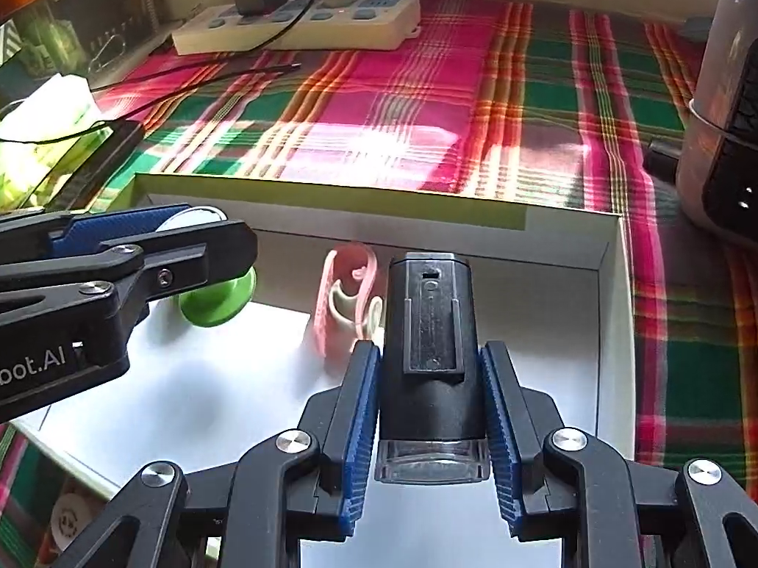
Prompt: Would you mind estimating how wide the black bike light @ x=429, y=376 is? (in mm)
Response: about 24 mm

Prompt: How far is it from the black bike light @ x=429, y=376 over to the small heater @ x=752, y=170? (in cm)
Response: about 16.1 cm

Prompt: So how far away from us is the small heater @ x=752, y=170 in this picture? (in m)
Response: about 0.155 m

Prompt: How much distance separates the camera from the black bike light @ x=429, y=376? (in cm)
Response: about 10.4 cm

